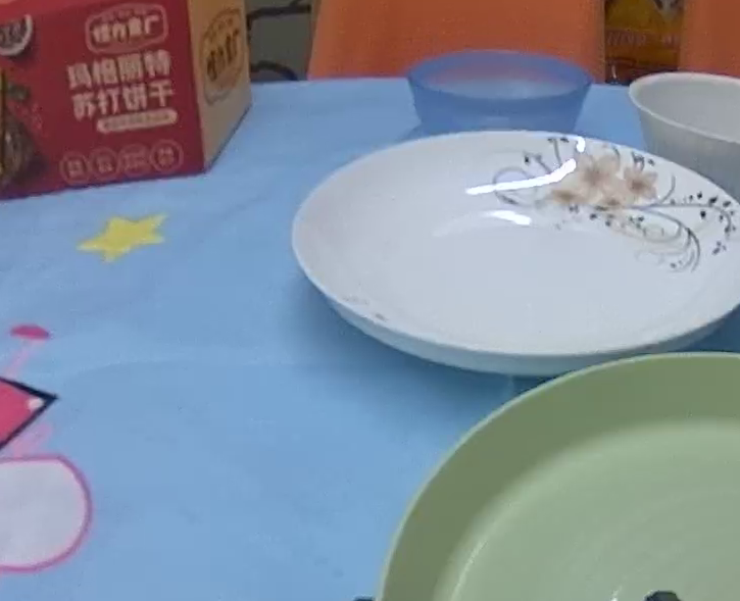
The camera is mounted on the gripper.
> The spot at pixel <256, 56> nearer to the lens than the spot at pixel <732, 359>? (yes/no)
no
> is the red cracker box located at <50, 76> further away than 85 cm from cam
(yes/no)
no
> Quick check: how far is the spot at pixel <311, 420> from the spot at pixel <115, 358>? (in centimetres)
about 9.0 cm
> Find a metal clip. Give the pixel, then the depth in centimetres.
no metal clip visible
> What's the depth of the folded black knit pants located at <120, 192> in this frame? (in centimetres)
folded black knit pants not found
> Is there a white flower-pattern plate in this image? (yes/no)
yes
